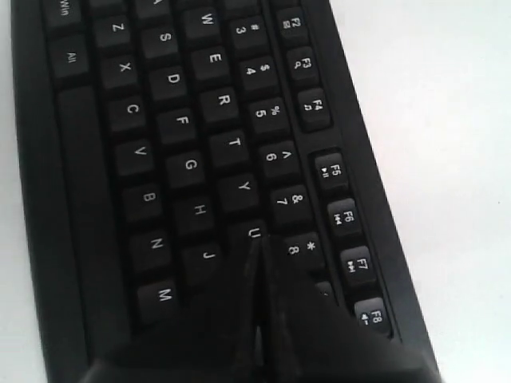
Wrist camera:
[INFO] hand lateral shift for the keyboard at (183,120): Left: 3.0 centimetres.
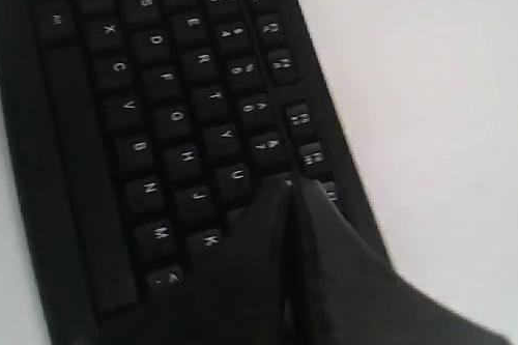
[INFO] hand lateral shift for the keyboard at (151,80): Left: 6.1 centimetres.
